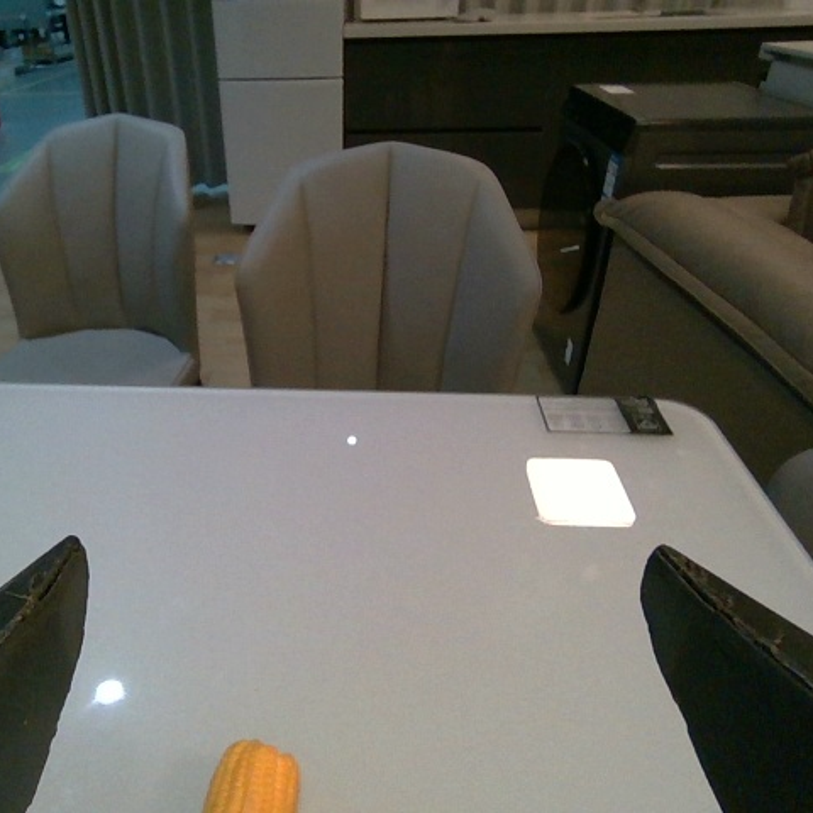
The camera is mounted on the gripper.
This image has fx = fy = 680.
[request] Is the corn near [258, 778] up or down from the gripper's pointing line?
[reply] down
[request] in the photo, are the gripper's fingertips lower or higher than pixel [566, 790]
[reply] higher
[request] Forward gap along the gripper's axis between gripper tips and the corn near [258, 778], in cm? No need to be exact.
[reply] 14 centimeters
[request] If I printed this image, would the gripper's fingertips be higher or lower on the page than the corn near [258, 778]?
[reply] higher
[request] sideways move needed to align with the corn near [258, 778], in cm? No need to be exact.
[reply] left by 4 centimeters
